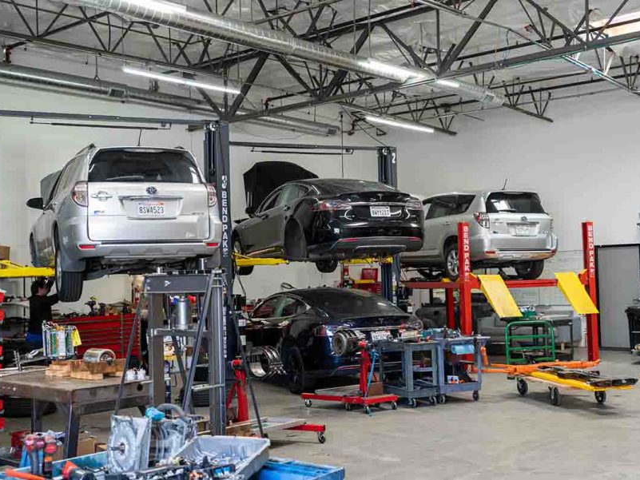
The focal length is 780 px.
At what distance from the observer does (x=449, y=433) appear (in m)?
7.63

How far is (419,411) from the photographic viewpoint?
897 cm

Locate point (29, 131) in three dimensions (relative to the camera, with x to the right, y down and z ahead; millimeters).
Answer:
(-5357, -2007, 14326)

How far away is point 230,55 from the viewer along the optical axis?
51.3ft

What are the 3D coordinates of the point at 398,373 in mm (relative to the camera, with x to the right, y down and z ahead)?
(1058, 1804, 10524)

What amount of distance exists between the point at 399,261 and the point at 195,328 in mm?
7043

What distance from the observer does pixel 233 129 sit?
59.6ft

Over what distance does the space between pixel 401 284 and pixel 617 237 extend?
730 centimetres

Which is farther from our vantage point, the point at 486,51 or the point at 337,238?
the point at 486,51

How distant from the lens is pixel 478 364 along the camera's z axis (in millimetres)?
9664

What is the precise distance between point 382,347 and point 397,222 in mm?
1516

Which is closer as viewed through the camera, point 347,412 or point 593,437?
point 593,437

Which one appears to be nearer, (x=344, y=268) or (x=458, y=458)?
(x=458, y=458)

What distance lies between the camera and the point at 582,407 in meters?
8.93

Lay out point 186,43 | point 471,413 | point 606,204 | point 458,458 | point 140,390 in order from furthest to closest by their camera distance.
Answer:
point 606,204
point 186,43
point 471,413
point 458,458
point 140,390

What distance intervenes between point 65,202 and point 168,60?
834 centimetres

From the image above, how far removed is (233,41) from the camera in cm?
1035

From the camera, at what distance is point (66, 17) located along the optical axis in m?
13.2

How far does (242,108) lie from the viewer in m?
17.7

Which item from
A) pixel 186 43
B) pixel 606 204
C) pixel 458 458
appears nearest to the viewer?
pixel 458 458

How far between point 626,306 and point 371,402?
10.2 m

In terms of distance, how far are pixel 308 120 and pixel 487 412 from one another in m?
10.9

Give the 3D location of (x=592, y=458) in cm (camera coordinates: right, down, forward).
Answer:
(224, 180, 641)
